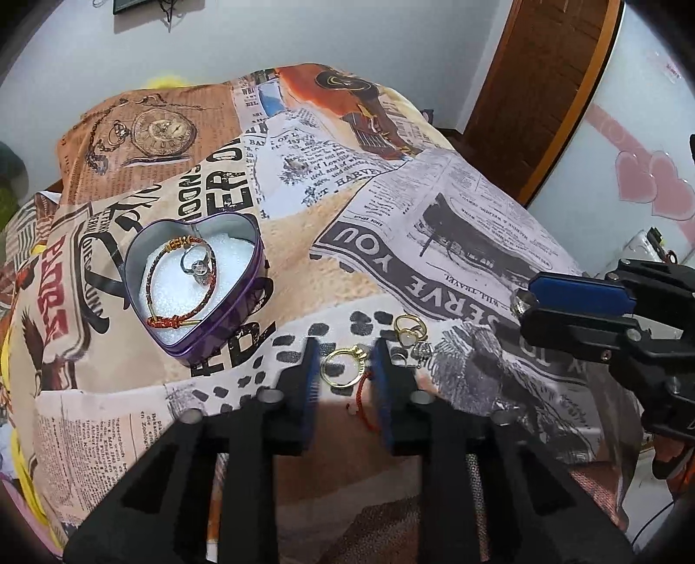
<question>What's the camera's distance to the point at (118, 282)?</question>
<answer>0.153 m.</answer>
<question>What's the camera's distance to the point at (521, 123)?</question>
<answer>1.309 m.</answer>
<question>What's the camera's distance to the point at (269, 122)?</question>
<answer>0.307 m.</answer>
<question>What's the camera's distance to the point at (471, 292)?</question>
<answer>0.162 m.</answer>
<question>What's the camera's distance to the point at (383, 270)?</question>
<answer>0.162 m.</answer>
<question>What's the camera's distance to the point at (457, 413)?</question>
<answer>0.070 m.</answer>
